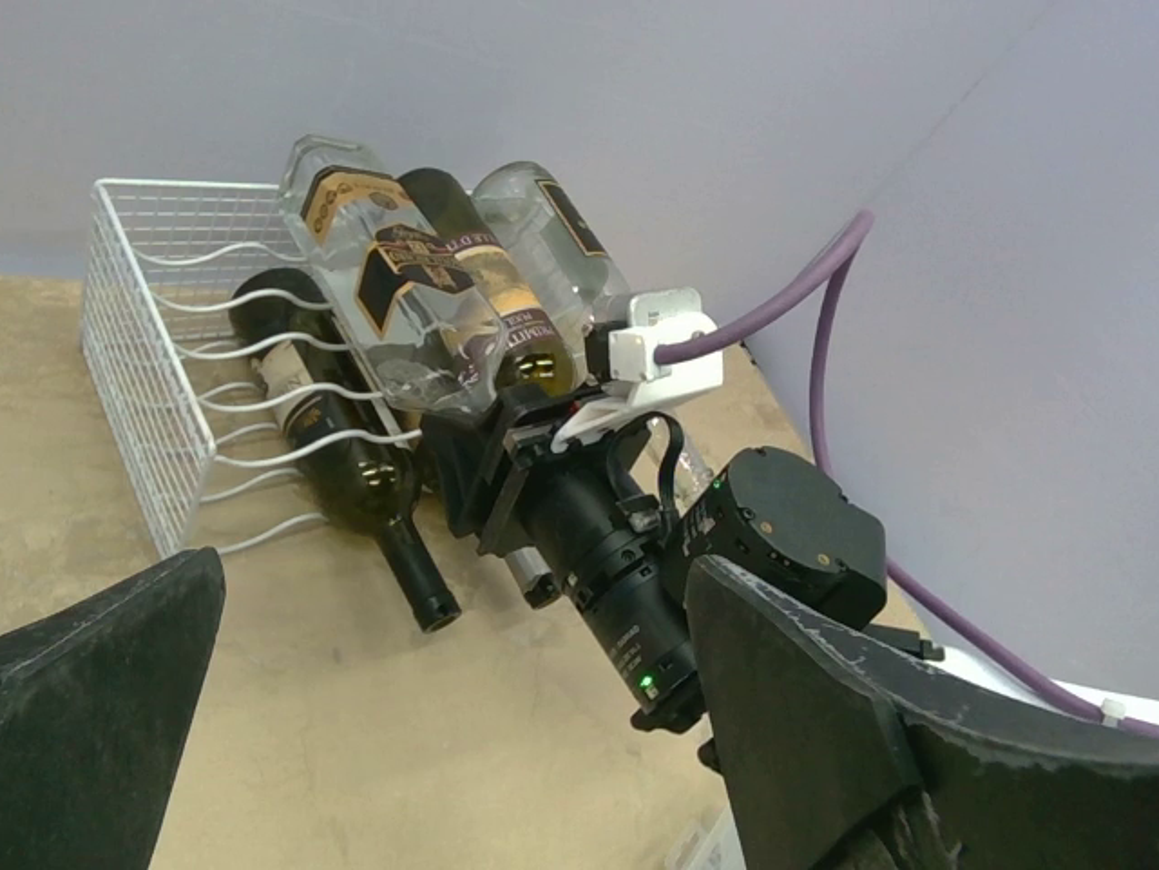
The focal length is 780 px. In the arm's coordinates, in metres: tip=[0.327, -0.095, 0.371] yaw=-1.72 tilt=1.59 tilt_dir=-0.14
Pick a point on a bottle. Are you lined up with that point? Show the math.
Bottle: at (361, 475)
Where the gripper would land if lowered vertically: below the image
Offset right in the image ≈ 0.043 m
Offset up in the image ≈ 0.255 m
Image right, in the arm's axes = (cos(yaw), sin(yaw)) = (cos(-1.72), sin(-1.72)) = (-0.149, -0.989)
Image up, in the arm's axes = (-sin(yaw), cos(yaw)) = (0.989, -0.149)
Move = offset right × image right + offset up × image up = 0.043 × (-0.149, -0.989) + 0.255 × (0.989, -0.149) = (0.246, -0.081) m
Goal = tip + move = (0.327, -0.095) + (0.246, -0.081) = (0.573, -0.176) m
Distance to move = √(0.246² + (-0.081)²) = 0.259 m
Lined up (within 0.02 m)? 0.259 ≥ 0.02, so no
